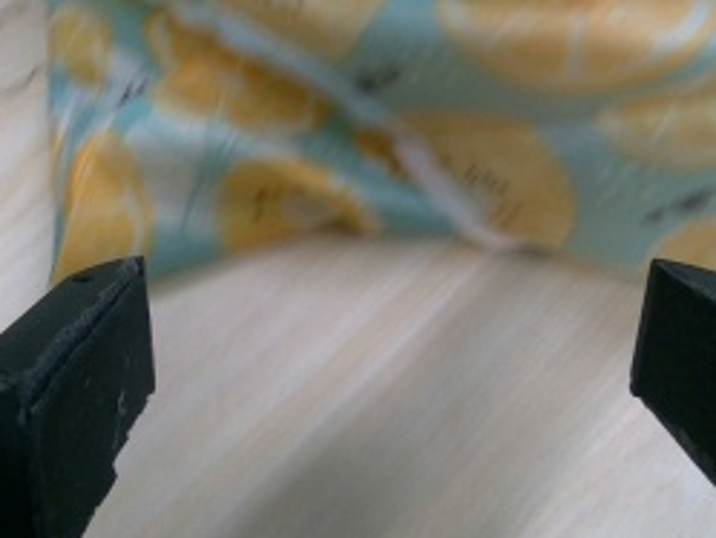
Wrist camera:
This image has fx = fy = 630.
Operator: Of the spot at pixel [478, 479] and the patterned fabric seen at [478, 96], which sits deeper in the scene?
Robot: That would be the spot at pixel [478, 479].
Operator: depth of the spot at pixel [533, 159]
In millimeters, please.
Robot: Somewhere near 124 millimetres.
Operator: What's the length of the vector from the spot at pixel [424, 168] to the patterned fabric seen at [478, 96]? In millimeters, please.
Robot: They're about 23 millimetres apart.
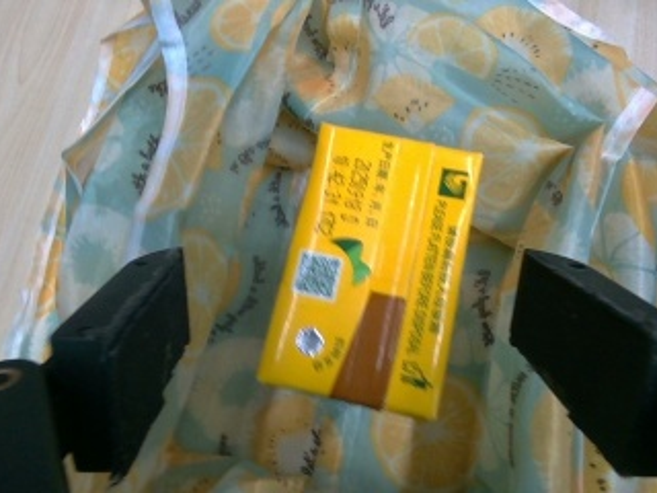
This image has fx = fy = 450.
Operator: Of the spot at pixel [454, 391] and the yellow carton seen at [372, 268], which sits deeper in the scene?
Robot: That would be the spot at pixel [454, 391].
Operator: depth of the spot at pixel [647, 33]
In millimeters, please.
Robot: Somewhere near 230 millimetres.
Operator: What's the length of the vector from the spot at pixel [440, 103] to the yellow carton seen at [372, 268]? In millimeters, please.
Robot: They're about 96 millimetres apart.
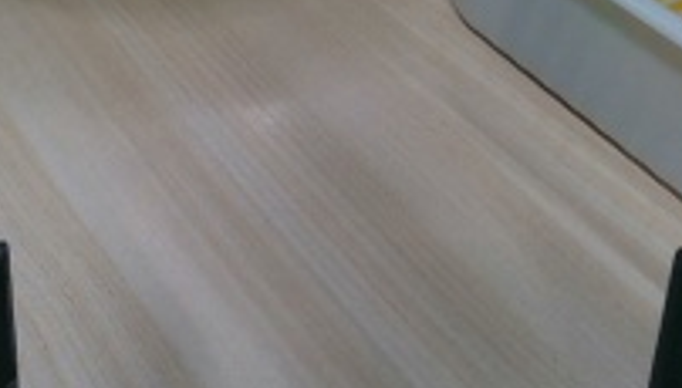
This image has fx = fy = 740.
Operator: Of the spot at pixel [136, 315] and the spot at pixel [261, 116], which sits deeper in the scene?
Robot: That would be the spot at pixel [261, 116].
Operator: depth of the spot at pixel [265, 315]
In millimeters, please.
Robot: Somewhere near 146 millimetres.
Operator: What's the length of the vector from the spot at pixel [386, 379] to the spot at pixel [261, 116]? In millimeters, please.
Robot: They're about 67 millimetres apart.
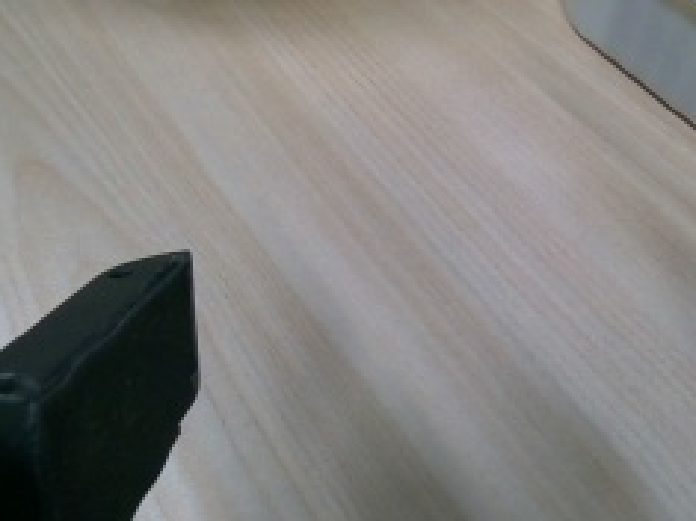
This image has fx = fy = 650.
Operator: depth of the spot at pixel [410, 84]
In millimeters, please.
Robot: Somewhere near 170 millimetres.
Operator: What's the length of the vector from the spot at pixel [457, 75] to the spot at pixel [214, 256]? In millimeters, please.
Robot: They're about 79 millimetres apart.
